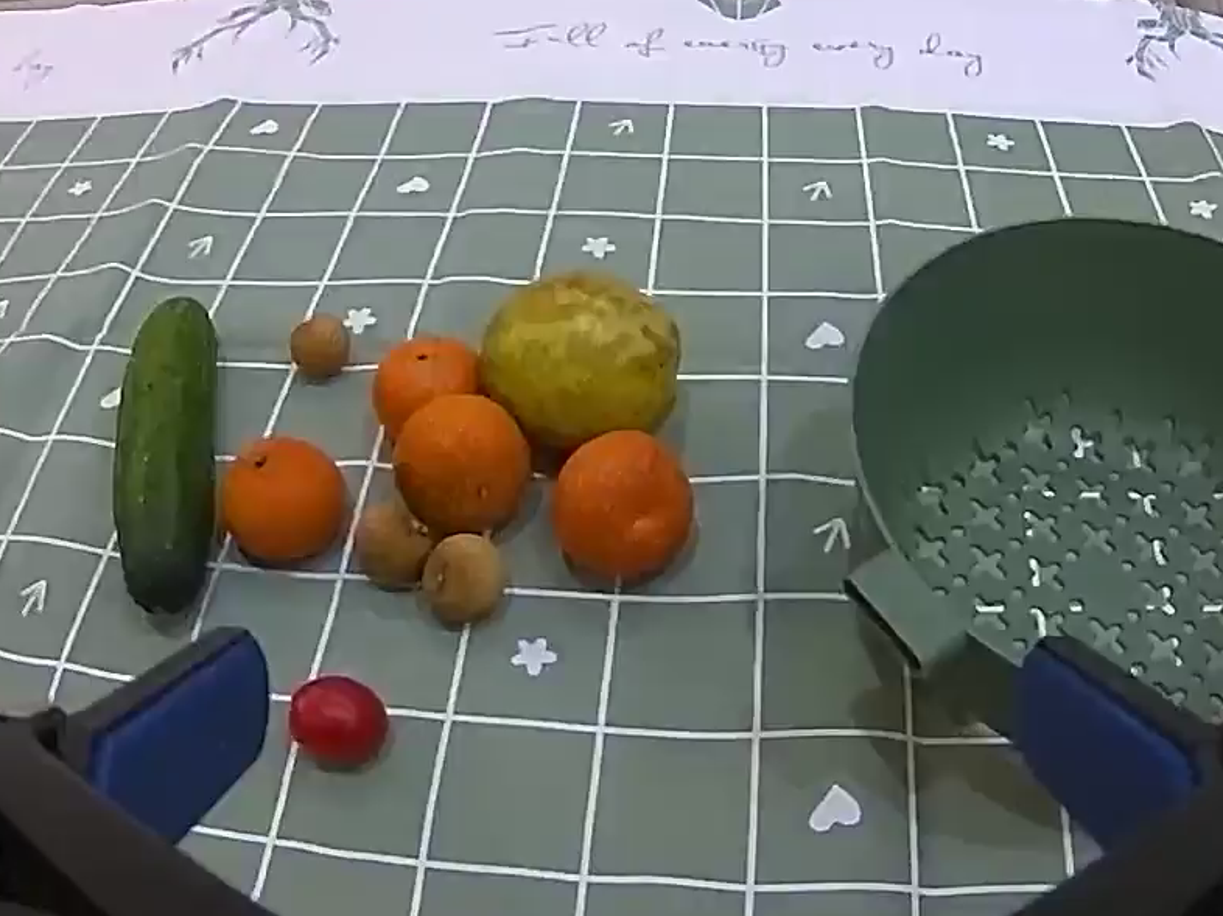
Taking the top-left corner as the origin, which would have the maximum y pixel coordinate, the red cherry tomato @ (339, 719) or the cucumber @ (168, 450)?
the red cherry tomato
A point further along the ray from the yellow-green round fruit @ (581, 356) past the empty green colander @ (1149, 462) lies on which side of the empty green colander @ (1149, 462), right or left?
right
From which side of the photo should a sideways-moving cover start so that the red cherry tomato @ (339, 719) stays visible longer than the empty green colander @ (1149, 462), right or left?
right
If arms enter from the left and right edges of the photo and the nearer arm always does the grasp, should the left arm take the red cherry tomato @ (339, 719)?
yes
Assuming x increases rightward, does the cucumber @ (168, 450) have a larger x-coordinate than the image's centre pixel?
no
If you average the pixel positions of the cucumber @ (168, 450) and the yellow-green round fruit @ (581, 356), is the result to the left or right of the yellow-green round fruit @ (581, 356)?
left
